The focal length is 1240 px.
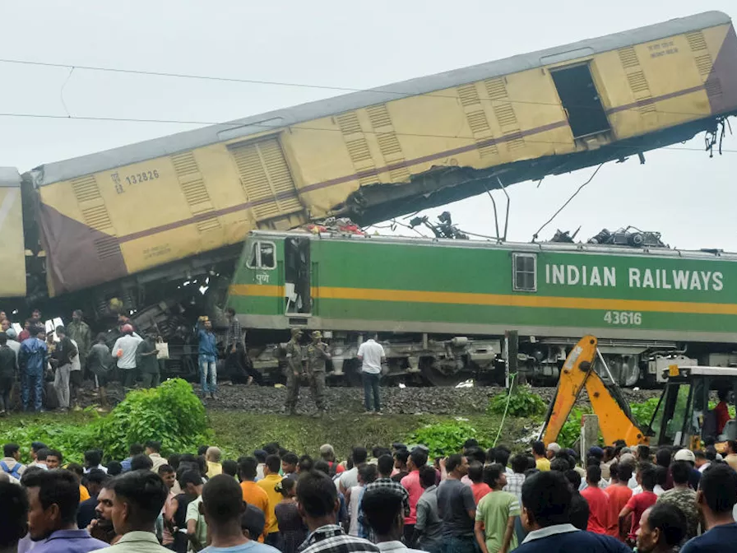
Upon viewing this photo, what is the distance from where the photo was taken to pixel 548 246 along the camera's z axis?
2369 cm

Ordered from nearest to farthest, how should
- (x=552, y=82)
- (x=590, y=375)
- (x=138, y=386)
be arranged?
(x=590, y=375), (x=138, y=386), (x=552, y=82)

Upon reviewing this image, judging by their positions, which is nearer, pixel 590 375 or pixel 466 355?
pixel 590 375

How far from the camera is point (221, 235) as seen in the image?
72.7 ft

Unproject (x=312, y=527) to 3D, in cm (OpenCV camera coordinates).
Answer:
(-25, 113, 562)

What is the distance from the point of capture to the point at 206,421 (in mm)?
17420

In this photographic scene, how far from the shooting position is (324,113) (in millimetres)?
22606

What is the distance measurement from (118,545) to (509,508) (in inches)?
161

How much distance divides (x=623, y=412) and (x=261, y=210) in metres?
9.64

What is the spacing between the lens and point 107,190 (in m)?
21.5

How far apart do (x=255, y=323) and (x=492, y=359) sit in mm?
4469

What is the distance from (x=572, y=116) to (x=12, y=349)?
11.9 m

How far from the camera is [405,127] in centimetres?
2297

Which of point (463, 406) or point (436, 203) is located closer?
point (463, 406)

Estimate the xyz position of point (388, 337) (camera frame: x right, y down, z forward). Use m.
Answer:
(0.37, 1.11, 22.52)

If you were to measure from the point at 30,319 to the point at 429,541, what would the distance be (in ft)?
46.3

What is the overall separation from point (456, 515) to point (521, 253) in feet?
48.7

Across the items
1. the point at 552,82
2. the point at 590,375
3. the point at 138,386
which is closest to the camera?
the point at 590,375

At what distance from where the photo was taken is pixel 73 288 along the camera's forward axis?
21302 mm

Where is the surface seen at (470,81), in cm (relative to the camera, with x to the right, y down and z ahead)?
(191, -365, 2326)

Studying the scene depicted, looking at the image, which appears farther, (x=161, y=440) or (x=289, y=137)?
(x=289, y=137)

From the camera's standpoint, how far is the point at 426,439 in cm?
1686

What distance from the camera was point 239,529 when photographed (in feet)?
16.7
